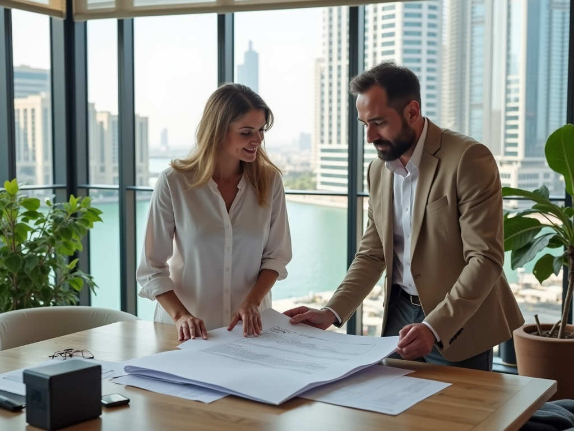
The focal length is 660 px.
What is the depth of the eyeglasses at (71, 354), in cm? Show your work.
Endpoints: (48, 356), (93, 355)
Physical size ≈ 12.7 cm
Size in pixels = √((93 - 48)² + (356 - 355)²) = 45 px
Depth = focal length · physical size / size in pixels = 660 · 12.7 / 45 = 186.3 cm
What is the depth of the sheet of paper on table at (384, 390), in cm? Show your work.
Endpoints: (299, 396), (450, 384)
Physical size ≈ 34.8 cm
Size in pixels = √((450 - 299)² + (396 - 384)²) = 151 px
Depth = focal length · physical size / size in pixels = 660 · 34.8 / 151 = 152.1 cm
